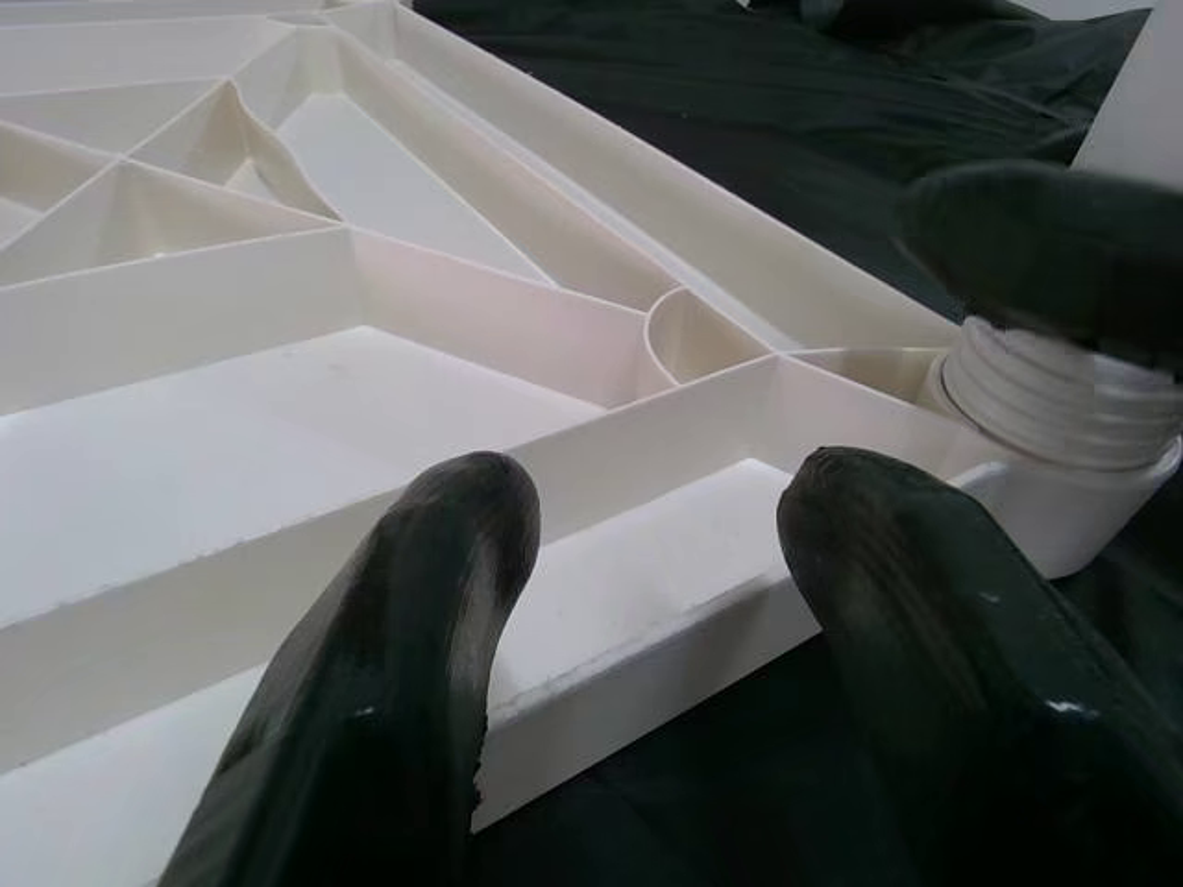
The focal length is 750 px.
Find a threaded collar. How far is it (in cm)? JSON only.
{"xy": [1056, 398], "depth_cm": 12.6}
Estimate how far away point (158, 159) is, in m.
0.245
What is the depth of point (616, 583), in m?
0.143
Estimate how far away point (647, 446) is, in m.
0.148
